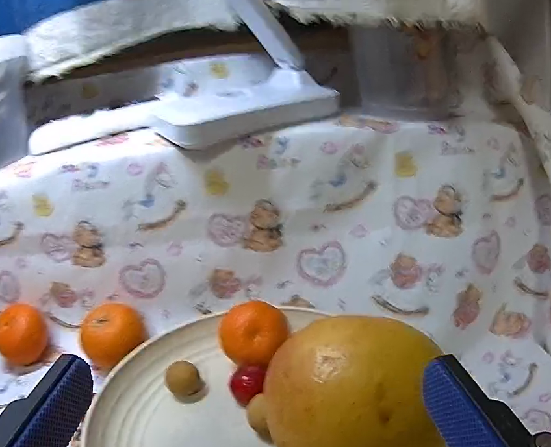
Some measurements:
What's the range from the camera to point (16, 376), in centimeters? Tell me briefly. From the viewpoint of this photo, point (16, 376) is 24.9 centimeters away.
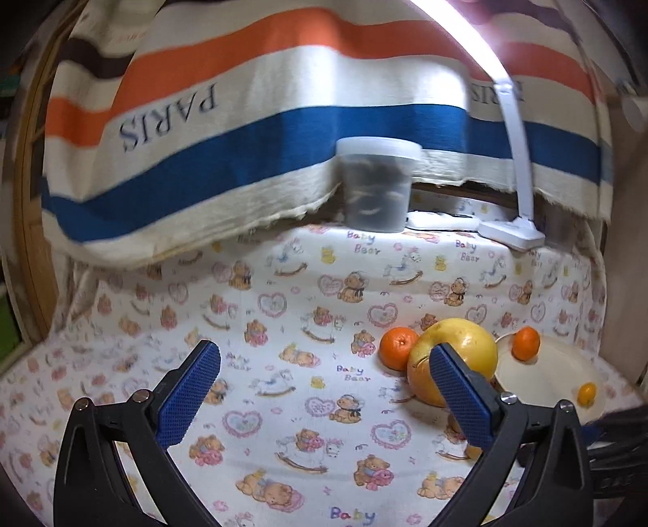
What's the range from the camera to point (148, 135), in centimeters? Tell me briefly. From the viewpoint of this photo, point (148, 135) is 19.5 centimeters away.
